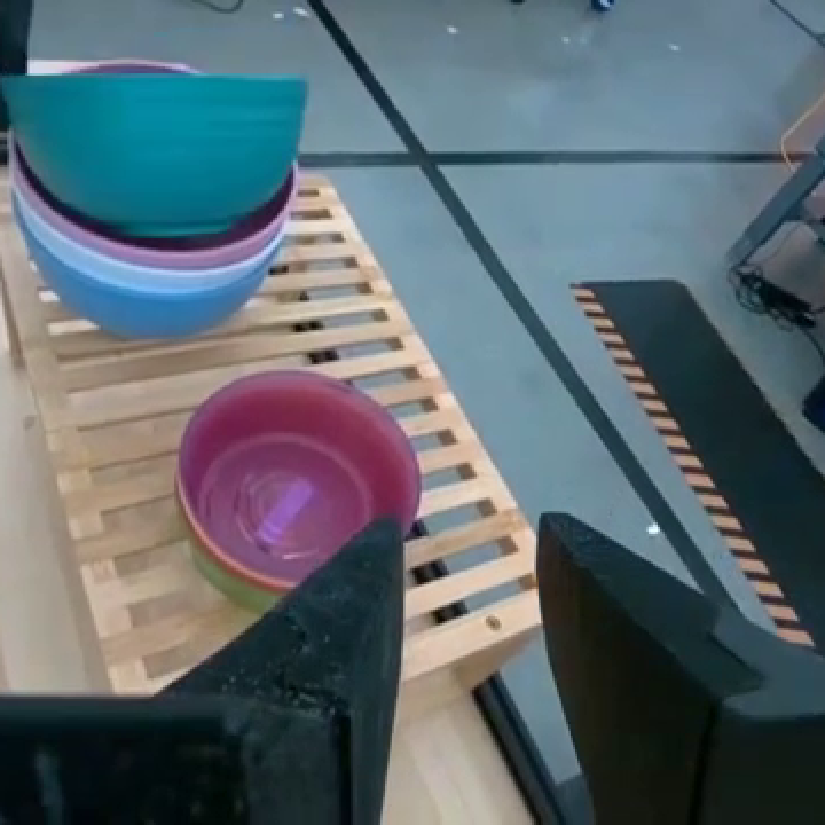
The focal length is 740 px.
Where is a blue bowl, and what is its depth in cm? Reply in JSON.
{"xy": [159, 147], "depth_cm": 33.0}
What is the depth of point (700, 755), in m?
0.06
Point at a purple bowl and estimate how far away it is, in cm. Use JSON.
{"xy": [216, 250], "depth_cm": 37.7}
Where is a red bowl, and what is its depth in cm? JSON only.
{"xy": [296, 459], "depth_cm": 40.4}
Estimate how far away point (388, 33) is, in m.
2.96
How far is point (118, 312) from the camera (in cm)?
39.5
